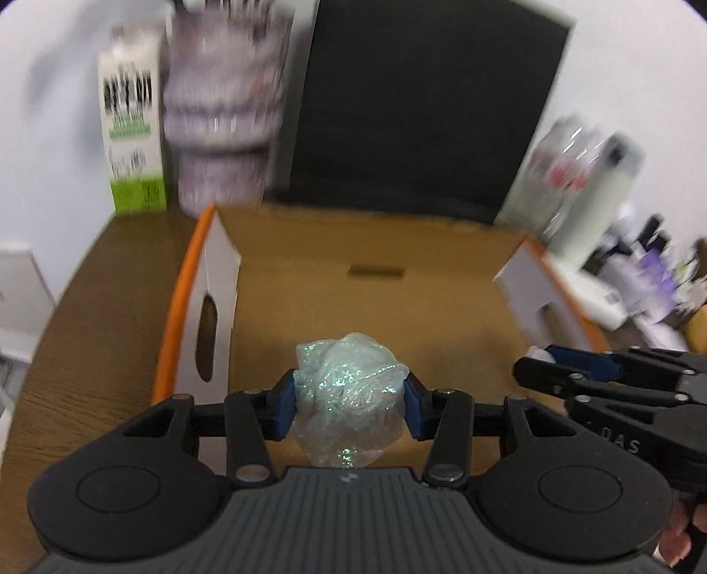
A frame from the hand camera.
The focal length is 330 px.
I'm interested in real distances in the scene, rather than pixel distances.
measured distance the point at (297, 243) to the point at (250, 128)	4.9 in
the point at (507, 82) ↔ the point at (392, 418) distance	13.2 in
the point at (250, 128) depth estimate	11.1 in
